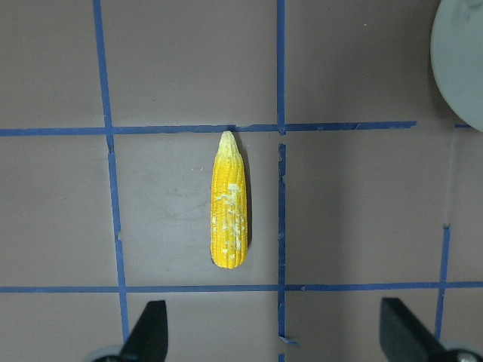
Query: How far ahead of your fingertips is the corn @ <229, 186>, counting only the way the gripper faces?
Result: ~297 mm
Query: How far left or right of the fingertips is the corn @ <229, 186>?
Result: left by 32 mm
